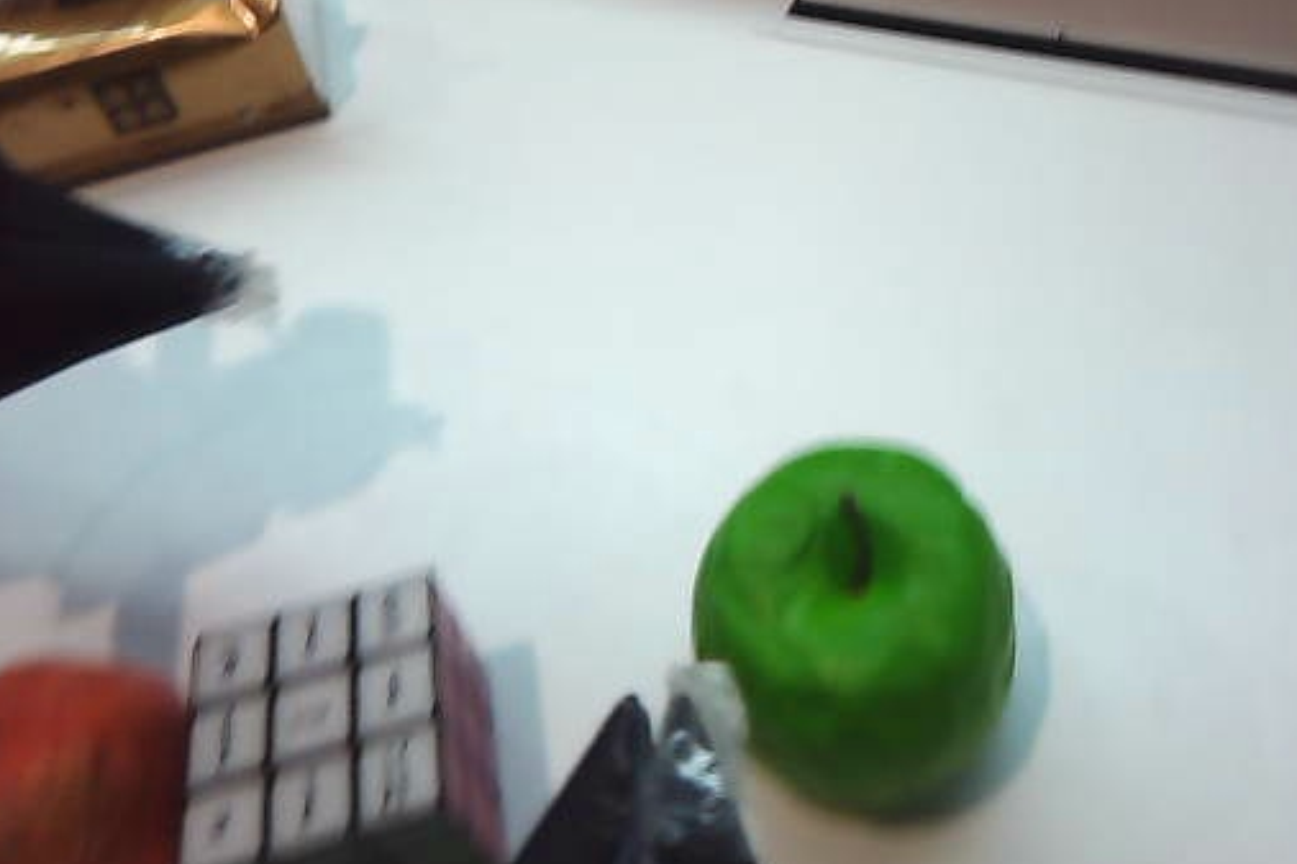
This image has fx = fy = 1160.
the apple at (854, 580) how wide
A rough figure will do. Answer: Probably around 7 centimetres.
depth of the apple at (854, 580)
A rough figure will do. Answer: The camera is 27 centimetres from the apple at (854, 580).
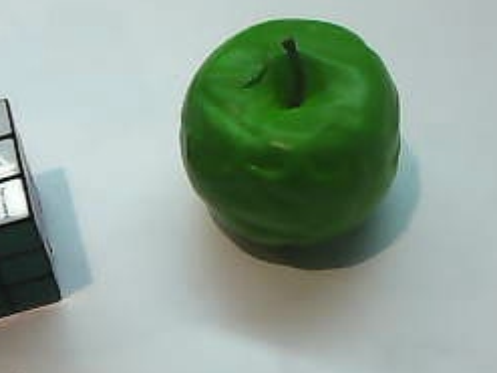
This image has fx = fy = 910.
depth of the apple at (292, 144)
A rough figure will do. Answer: The camera is 30 centimetres from the apple at (292, 144).
